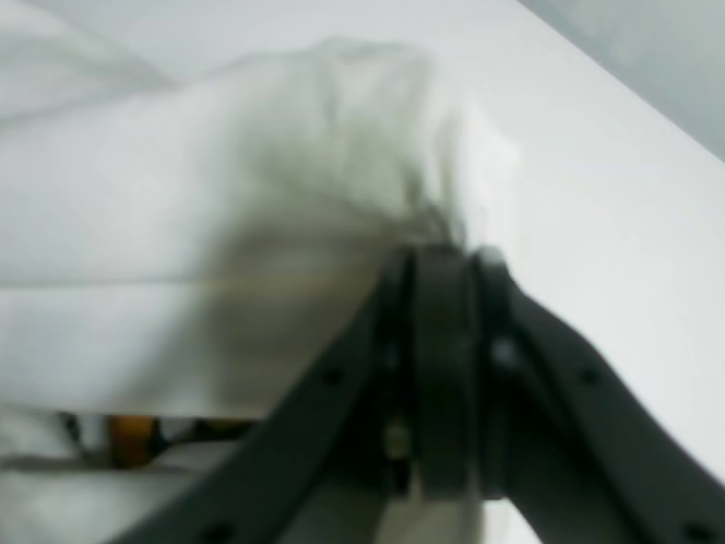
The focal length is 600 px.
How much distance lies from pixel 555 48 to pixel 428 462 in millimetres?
523

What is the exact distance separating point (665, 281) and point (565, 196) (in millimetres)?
105

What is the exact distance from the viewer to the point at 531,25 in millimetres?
537

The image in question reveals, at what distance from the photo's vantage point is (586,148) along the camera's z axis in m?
0.486

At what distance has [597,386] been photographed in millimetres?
77

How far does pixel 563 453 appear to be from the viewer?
72mm

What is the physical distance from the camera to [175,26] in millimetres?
409

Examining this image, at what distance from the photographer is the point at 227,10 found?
1.403 feet

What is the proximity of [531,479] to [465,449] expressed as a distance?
11 mm

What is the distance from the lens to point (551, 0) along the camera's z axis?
0.572 metres

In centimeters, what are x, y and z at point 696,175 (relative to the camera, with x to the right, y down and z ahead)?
(30.8, -9.1, 51.9)

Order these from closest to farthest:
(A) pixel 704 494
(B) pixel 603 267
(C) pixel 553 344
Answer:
(A) pixel 704 494, (C) pixel 553 344, (B) pixel 603 267

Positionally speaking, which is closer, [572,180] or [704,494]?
[704,494]

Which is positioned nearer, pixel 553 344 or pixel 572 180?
pixel 553 344

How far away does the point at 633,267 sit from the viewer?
0.438m

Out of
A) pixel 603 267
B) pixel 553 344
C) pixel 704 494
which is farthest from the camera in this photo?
pixel 603 267

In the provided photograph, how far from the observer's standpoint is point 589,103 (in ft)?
1.684

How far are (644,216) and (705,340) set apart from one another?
0.368 feet

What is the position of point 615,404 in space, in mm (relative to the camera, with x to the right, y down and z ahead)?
(33, 17, 73)

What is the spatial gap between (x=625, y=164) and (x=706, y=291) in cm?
12.8

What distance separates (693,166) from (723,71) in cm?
9.7

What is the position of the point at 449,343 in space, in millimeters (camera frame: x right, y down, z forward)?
(13, 11, 89)
